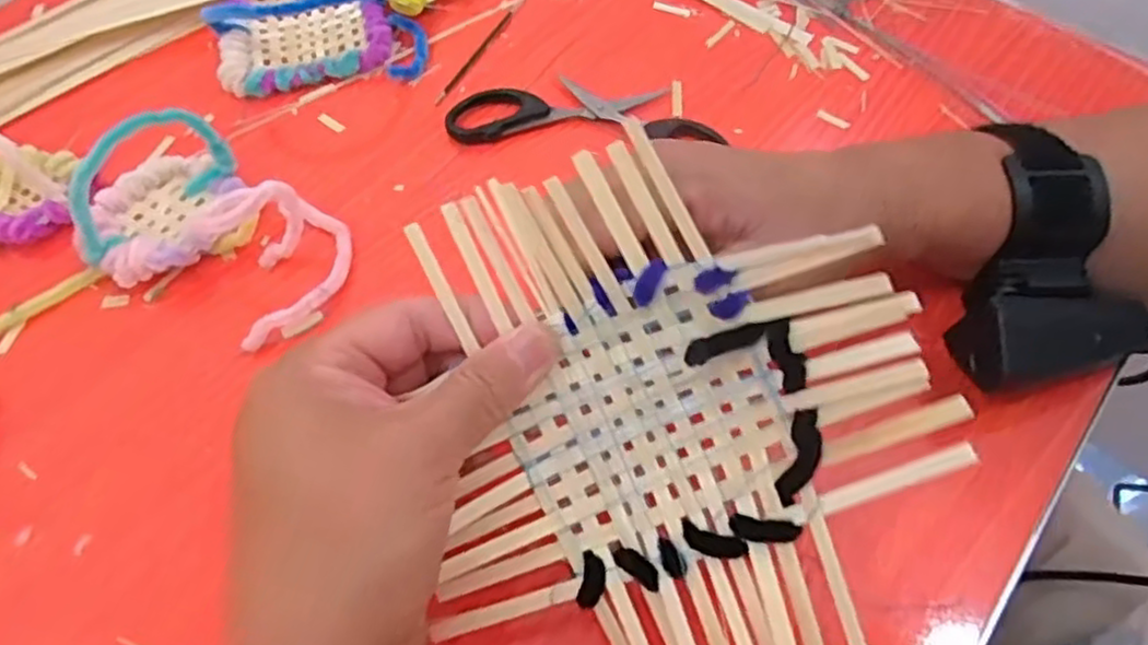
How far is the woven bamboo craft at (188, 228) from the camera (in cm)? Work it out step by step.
Edge pixels: (87, 152), (313, 323)
True size ≈ 12.3 cm
Size in the image = √((313 − 87)² + (323 − 152)²) = 283 px
Focal length ≈ 760 px
Distance = focal length × true size / size in the image = 760 × 12.3 / 283 = 33.0 cm
